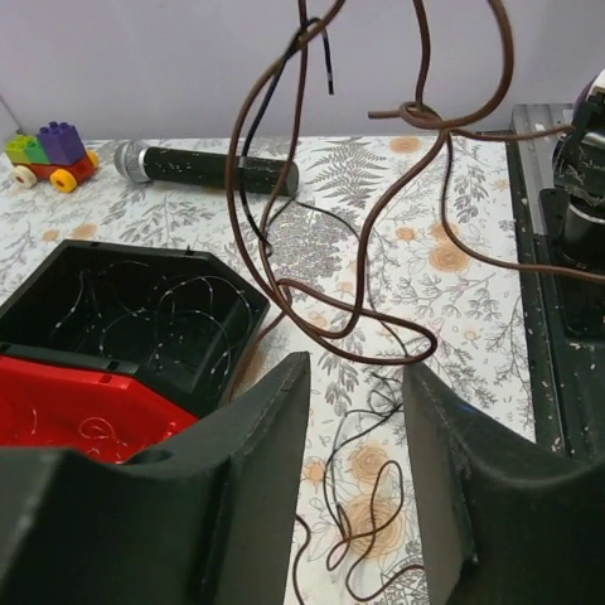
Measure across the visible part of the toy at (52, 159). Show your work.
True size ≈ 10.0 cm
Opposite edges: (13, 176), (84, 147)
Size in pixels = √((84 − 13)² + (176 − 147)²) = 77 px
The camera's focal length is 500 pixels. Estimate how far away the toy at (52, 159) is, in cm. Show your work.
Depth = focal length × true size ÷ size in pixels = 500 × 10.0 ÷ 77 = 64.9 cm
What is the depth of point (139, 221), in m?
0.563
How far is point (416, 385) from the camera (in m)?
0.116
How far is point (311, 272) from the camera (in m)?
0.481
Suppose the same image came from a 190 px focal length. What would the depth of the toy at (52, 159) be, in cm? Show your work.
Depth = focal length × true size ÷ size in pixels = 190 × 10.0 ÷ 77 = 24.7 cm
